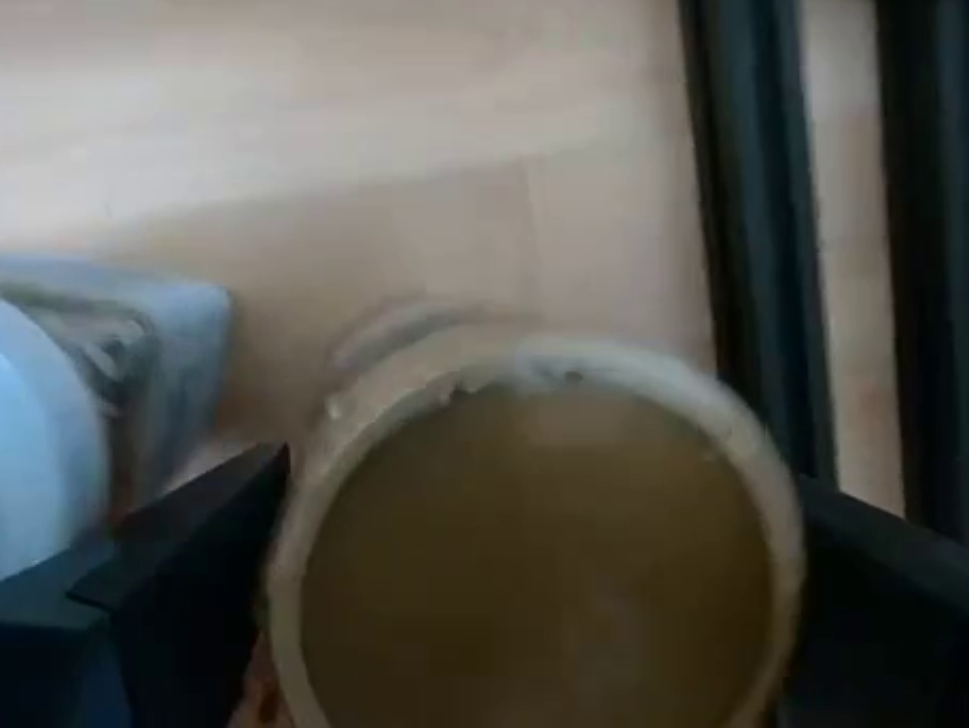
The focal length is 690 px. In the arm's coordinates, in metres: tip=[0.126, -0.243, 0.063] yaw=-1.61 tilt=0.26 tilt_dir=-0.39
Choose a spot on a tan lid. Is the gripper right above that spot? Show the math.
Tan lid: at (543, 538)
Where the gripper would land: (497, 464)
Gap right in the image ≈ -0.001 m
Gap up in the image ≈ 0.001 m
Image right, in the arm's axes = (cos(yaw), sin(yaw)) = (cos(-1.61), sin(-1.61)) = (-0.039, -0.999)
Image up, in the arm's axes = (-sin(yaw), cos(yaw)) = (0.999, -0.039)
Move = gap right * image right + gap up * image up = -0.001 * (-0.039, -0.999) + 0.001 * (0.999, -0.039) = (0.001, 0.001) m
Goal = tip + move = (0.126, -0.243) + (0.001, 0.001) = (0.127, -0.242) m
Distance to move = sqrt(0.001^2 + 0.001^2) = 0.001 m
Lined up (within 0.02 m)? 0.001 < 0.02, so yes
